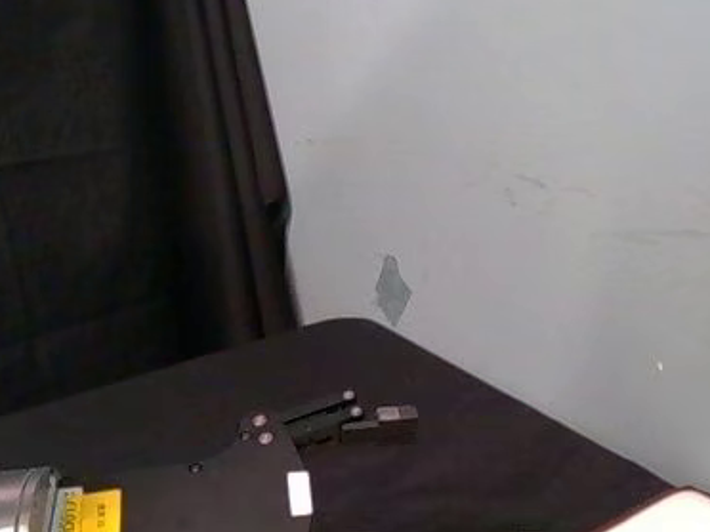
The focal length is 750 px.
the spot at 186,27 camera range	79.2 cm
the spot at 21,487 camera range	26.5 cm
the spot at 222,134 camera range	83.2 cm
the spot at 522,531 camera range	43.4 cm
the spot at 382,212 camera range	71.1 cm
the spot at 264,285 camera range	88.6 cm
